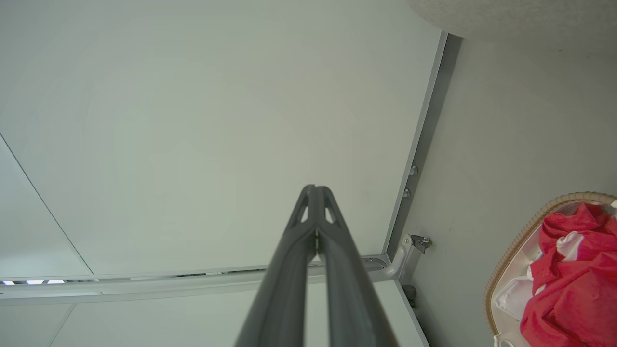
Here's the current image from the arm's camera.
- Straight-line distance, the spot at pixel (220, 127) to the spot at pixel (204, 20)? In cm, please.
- ~24.4 cm
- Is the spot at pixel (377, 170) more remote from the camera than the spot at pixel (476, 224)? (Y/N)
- Y
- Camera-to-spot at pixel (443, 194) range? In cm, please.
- ~68.3 cm
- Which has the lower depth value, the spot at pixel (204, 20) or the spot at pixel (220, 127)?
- the spot at pixel (204, 20)
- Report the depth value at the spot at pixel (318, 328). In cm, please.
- ~68.3 cm
